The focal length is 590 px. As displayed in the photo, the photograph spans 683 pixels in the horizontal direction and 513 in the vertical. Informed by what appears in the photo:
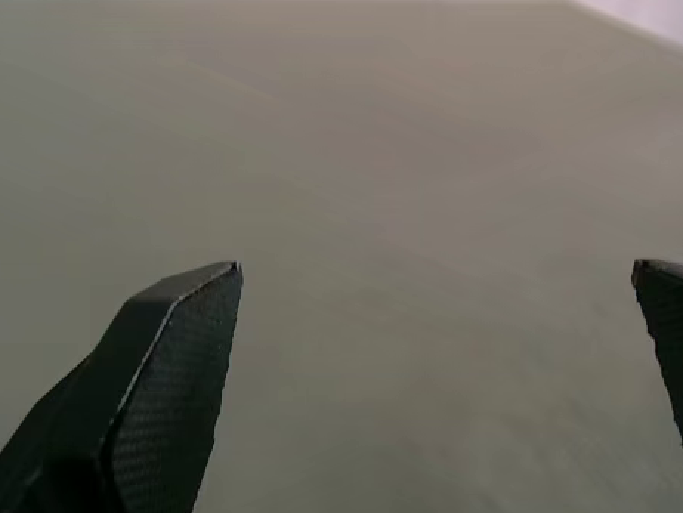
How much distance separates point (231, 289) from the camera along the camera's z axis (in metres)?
0.10

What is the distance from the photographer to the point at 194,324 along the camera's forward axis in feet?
0.27

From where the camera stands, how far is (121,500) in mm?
63

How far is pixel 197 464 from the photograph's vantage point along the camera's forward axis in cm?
8.3

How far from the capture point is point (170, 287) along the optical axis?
0.08 meters

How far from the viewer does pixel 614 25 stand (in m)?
0.82

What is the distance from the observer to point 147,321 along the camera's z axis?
73 millimetres

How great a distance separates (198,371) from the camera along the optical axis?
0.277ft
